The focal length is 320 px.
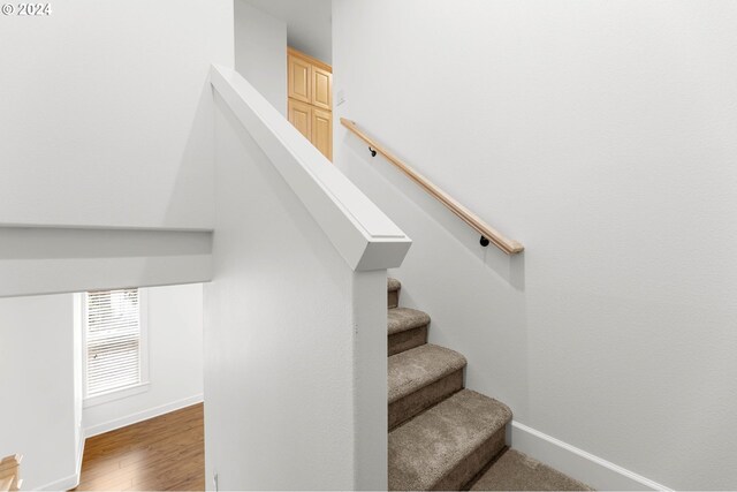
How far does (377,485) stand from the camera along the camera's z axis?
0.69 metres

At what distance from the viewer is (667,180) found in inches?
44.9

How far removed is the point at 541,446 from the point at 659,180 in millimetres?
1202

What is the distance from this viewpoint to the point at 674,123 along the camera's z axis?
1.12 m

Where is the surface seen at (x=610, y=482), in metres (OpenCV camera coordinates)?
(0.95, 0.93, 1.26)

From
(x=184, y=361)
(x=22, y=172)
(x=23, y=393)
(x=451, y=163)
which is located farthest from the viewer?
(x=184, y=361)

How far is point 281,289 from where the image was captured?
87 cm

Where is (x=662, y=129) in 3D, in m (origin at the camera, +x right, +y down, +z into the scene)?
(1.05, -0.42, 1.14)

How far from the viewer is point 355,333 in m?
0.64

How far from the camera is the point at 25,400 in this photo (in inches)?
111

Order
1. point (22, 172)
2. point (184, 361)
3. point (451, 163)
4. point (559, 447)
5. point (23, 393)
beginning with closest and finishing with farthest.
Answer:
point (22, 172) < point (559, 447) < point (451, 163) < point (23, 393) < point (184, 361)

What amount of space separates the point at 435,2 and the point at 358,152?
102 centimetres

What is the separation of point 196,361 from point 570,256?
5.00 metres

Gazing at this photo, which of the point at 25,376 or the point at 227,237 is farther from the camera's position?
the point at 25,376

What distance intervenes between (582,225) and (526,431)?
97 cm

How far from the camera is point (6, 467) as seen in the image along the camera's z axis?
2.08m

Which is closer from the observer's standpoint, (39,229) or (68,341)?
(39,229)

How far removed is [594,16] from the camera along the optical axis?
50.7 inches

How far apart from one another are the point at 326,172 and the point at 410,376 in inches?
41.4

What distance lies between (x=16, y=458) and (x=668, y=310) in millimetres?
3774

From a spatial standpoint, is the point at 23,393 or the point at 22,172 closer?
the point at 22,172

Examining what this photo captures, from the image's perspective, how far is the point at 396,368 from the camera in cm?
151

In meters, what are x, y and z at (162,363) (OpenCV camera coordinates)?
(-2.80, 1.60, 4.34)
